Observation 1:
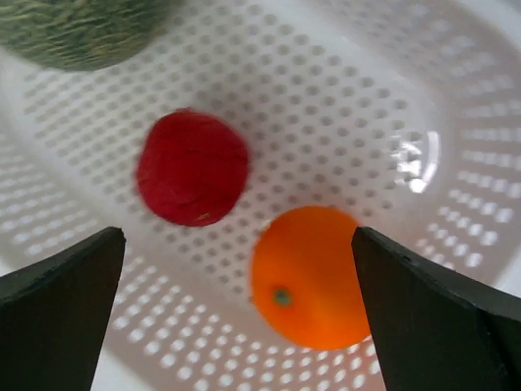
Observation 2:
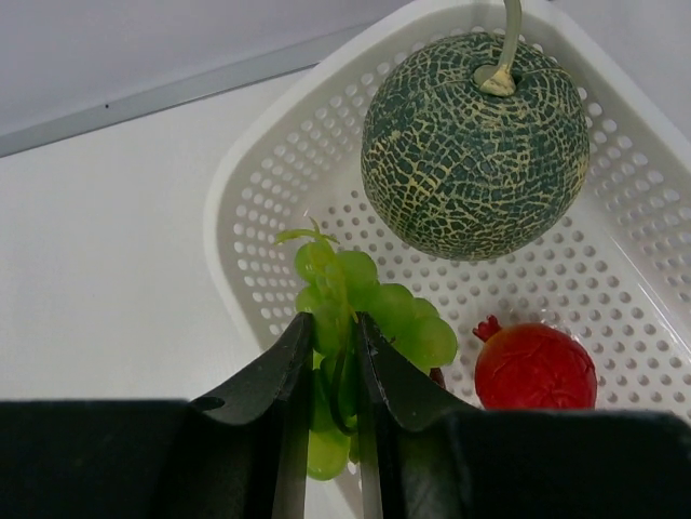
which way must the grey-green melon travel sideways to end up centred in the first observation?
right
